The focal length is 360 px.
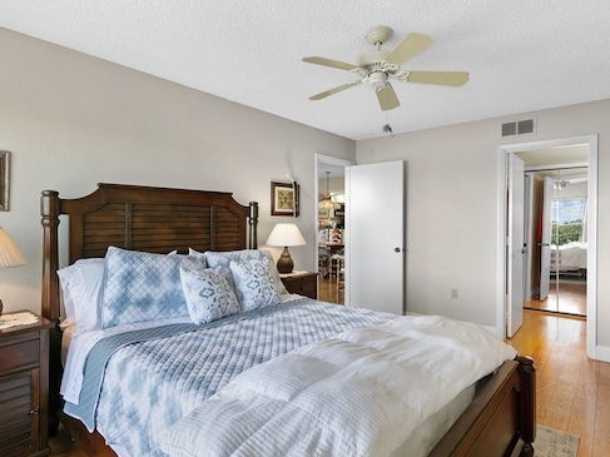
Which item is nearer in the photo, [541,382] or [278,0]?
[278,0]

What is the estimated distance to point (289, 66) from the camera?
2.75 metres

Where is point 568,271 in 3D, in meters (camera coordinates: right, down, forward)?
(4.41, 0.71, 6.13)

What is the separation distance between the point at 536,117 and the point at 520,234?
1415 mm

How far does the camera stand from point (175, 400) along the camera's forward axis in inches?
52.3

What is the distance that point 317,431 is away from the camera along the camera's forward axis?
1.00 meters

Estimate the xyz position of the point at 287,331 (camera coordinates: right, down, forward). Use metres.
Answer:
(-0.10, 0.57, 2.02)

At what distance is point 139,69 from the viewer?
9.25 ft

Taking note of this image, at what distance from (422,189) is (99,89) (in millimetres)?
3643

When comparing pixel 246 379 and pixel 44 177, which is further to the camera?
pixel 44 177

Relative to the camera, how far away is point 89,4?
1.99 meters

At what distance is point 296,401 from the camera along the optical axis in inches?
44.0

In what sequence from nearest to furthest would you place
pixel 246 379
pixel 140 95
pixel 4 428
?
pixel 246 379, pixel 4 428, pixel 140 95

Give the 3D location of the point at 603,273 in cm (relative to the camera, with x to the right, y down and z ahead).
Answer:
(286, 43, 351)

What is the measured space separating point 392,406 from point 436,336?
0.70 m

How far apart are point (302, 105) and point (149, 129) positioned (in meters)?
1.49

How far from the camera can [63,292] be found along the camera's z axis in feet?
7.65

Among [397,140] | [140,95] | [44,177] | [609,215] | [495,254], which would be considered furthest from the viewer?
[397,140]

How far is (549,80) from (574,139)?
3.11 ft

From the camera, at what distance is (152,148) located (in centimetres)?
294

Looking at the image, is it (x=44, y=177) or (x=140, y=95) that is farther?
(x=140, y=95)

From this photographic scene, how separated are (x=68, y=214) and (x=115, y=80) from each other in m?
1.09

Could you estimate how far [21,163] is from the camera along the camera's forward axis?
2.30 metres
